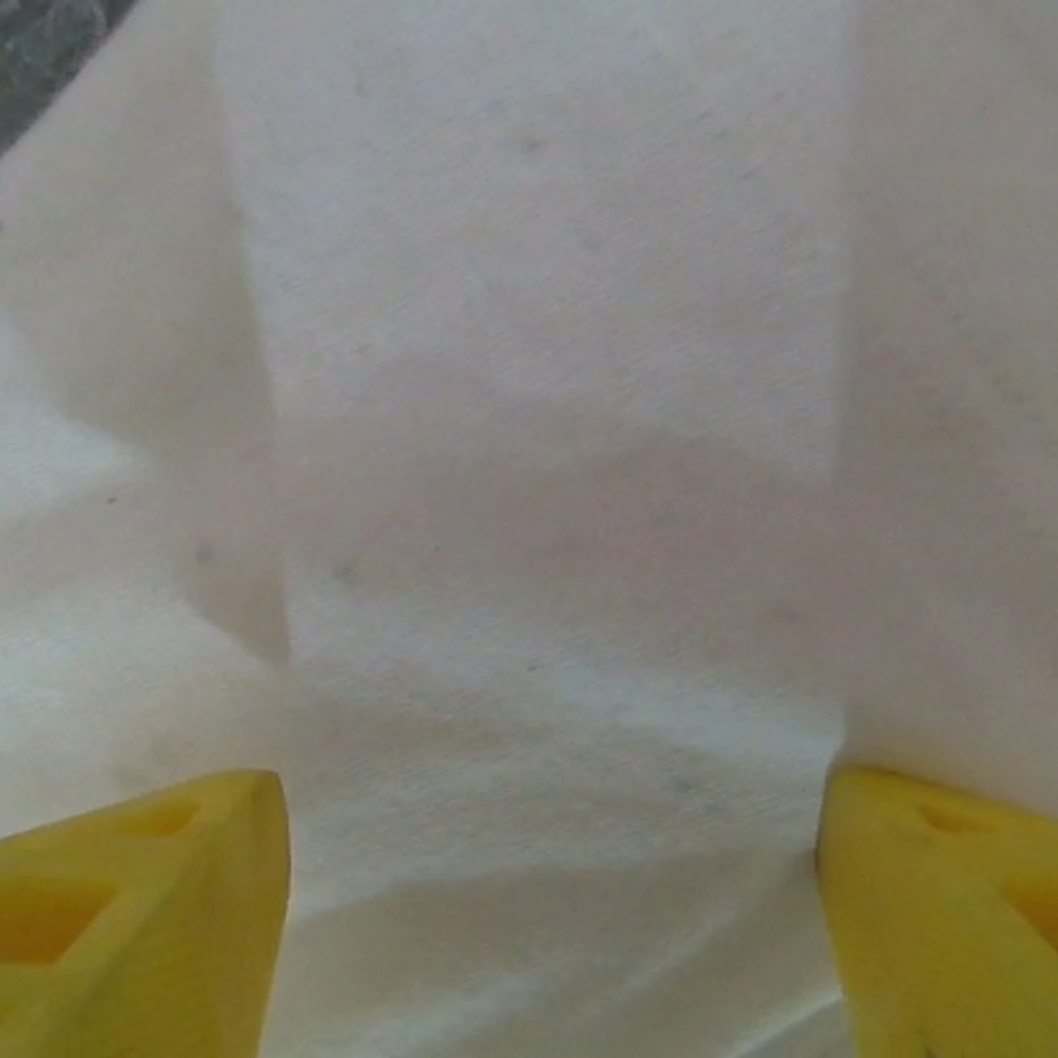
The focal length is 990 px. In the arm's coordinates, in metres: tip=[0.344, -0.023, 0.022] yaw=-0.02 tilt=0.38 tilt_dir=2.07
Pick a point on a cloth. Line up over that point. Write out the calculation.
Cloth: at (611, 337)
Spot straight below the gripper: (569, 780)
Error right in the image ~ 0.003 m
Error up in the image ~ 0.045 m
Image right, in the arm's axes = (cos(yaw), sin(yaw)) = (cos(-0.02), sin(-0.02)) = (1.000, -0.020)
Image up, in the arm's axes = (-sin(yaw), cos(yaw)) = (0.020, 1.000)
Move = error right * image right + error up * image up = 0.003 * (1.000, -0.020) + 0.045 * (0.020, 1.000) = (0.004, 0.045) m
Target = tip + move = (0.344, -0.023) + (0.004, 0.045) = (0.348, 0.022) m
Distance to move = sqrt(0.004**2 + 0.045**2) = 0.045 m
Lined up to begin with (within 0.02 m)? 0.045 >= 0.02, so no
